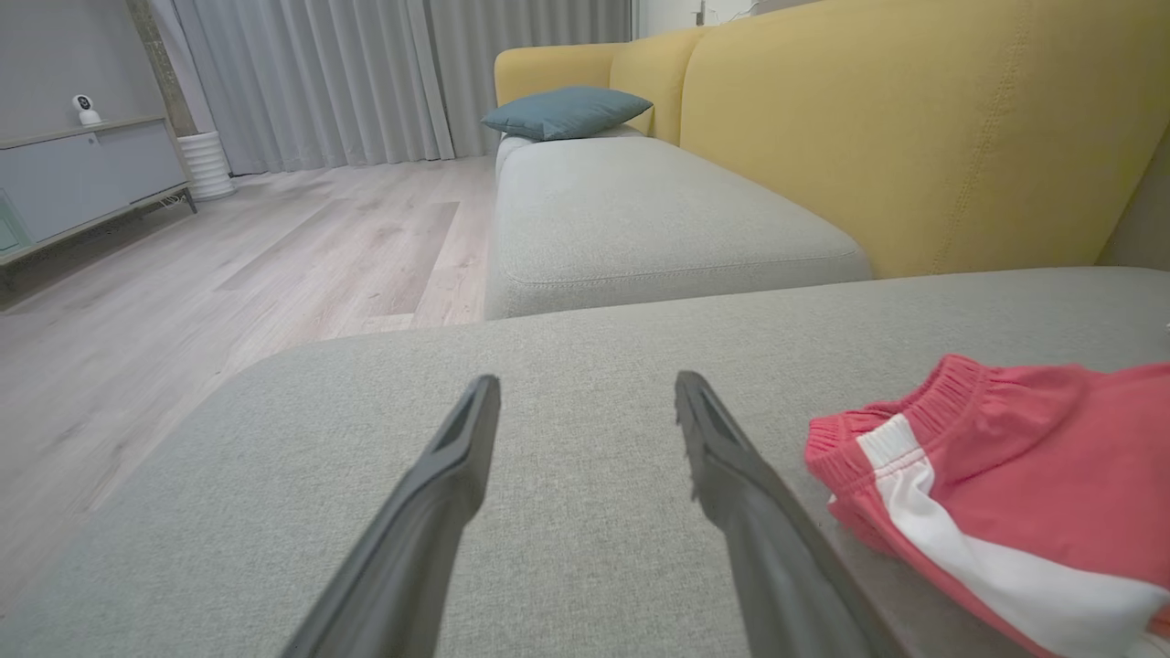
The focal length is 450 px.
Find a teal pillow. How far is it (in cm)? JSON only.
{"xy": [566, 109], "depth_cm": 155.3}
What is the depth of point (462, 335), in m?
0.401
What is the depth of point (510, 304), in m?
0.600
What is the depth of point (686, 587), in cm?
19.2
